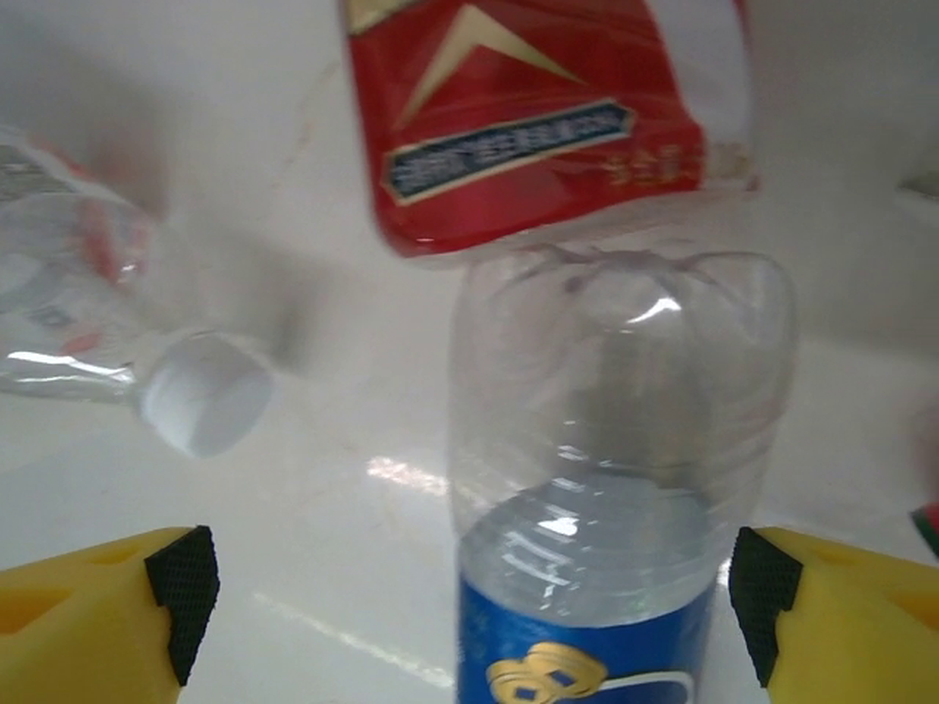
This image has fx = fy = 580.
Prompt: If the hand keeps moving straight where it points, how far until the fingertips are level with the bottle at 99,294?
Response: About 7.6 centimeters along the axis.

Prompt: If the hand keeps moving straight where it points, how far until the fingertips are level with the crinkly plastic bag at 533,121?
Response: About 2.0 centimeters along the axis.

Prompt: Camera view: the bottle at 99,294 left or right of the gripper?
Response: Pretty sure it's left.

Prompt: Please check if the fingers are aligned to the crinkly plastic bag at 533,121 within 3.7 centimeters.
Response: No.

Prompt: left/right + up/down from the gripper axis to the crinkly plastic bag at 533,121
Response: You'd move 0.8 centimeters right and 6.5 centimeters up.

